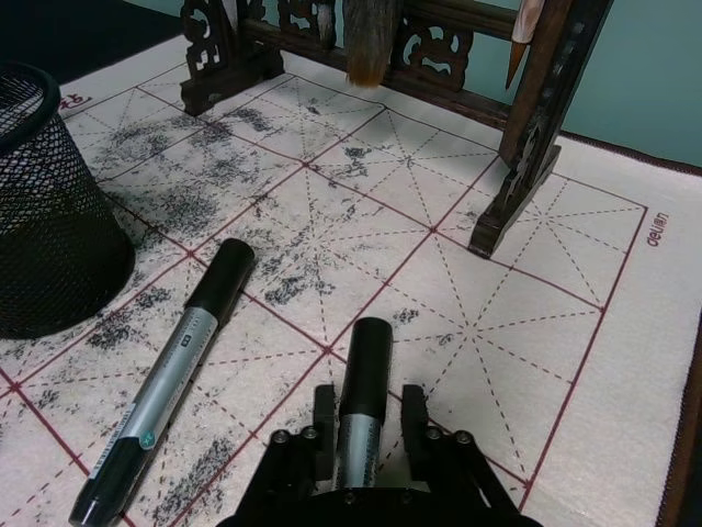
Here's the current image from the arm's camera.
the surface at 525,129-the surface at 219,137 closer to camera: surface at 525,129
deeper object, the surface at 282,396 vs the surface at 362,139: surface at 362,139
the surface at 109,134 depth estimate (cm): 32
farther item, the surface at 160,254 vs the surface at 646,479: surface at 160,254
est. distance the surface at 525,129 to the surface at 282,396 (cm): 17
